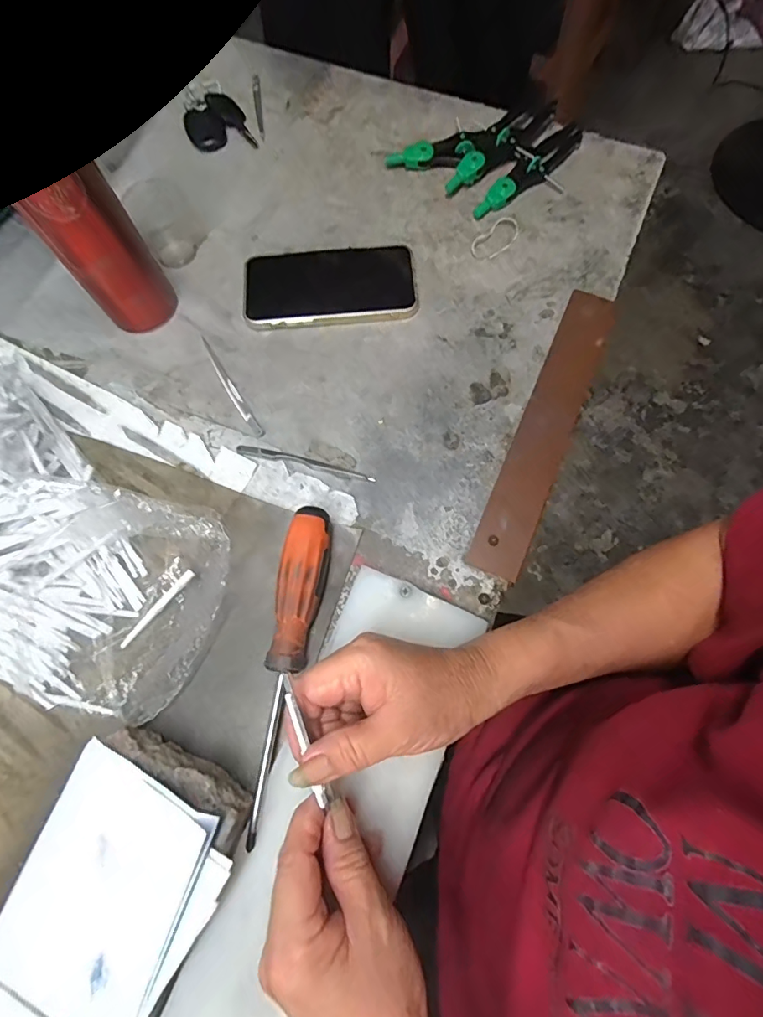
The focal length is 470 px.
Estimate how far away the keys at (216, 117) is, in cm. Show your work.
Opposite edges: (186, 107), (257, 149)
Real size across the line of sight ~ 8.3 cm
Size in pixels = sqrt((257 - 186)**2 + (149 - 107)**2) = 82 px
Depth = focal length * real size / size in pixels = 470 * 8.3 / 82 = 47.6 cm
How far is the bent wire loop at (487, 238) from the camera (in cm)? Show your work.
Opposite edges: (472, 257), (516, 221)
Real size across the line of sight ~ 5.1 cm
Size in pixels = sqrt((516 - 472)**2 + (257 - 221)**2) = 57 px
Depth = focal length * real size / size in pixels = 470 * 5.1 / 57 = 42.1 cm
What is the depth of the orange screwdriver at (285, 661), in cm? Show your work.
Opposite edges: (307, 506), (250, 853)
Real size across the line of sight ~ 22.7 cm
Size in pixels = sqrt((307 - 250)**2 + (853 - 506)**2) = 352 px
Depth = focal length * real size / size in pixels = 470 * 22.7 / 352 = 30.3 cm
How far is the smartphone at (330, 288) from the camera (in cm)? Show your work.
Opposite edges: (244, 295), (415, 281)
Real size across the line of sight ~ 15.0 cm
Size in pixels = sqrt((415 - 244)**2 + (295 - 281)**2) = 172 px
Depth = focal length * real size / size in pixels = 470 * 15.0 / 172 = 41.0 cm
